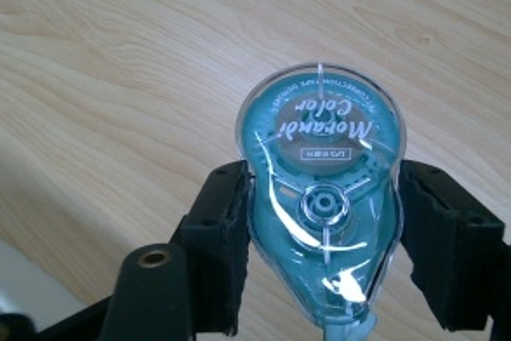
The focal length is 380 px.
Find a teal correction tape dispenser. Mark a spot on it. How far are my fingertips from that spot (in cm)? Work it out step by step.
Where the fingertips would meet: pixel (321, 183), depth ≈ 11.2 cm
Teal correction tape dispenser: pixel (318, 124), depth ≈ 9.0 cm
Forward = object depth - fingertip depth = 9.0 - 11.2 = -2.2 cm
Right of the fingertips ≈ -0.2 cm
Down from the fingertips ≈ -1.5 cm
Distance = √(forward² + right² + down²) = √((-2.2)² + (-0.2)² + (-1.5)²) = 2.7 cm
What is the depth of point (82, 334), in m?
0.06
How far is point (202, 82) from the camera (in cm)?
28.1
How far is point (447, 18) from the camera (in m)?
0.29
